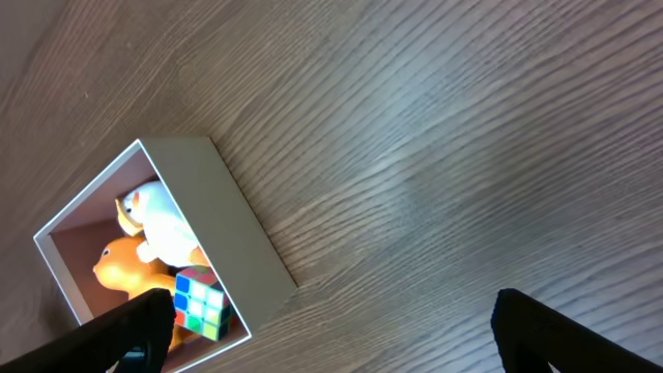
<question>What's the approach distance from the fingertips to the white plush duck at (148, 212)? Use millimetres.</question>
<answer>approximately 203 mm</answer>
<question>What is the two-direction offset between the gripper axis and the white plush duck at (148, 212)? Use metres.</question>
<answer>left by 0.171 m; down by 0.084 m</answer>
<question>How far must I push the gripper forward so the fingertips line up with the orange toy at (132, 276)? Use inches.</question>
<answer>approximately 8.2 in</answer>
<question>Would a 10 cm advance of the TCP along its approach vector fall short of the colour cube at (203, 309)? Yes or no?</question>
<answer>yes</answer>
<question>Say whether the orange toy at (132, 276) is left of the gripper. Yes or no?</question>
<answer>yes</answer>
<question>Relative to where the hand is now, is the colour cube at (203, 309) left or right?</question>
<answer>left</answer>
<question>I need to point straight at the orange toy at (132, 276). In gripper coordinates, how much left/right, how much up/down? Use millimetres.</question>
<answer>left by 210 mm; down by 164 mm</answer>
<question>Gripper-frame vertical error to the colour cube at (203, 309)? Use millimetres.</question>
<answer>down by 173 mm</answer>
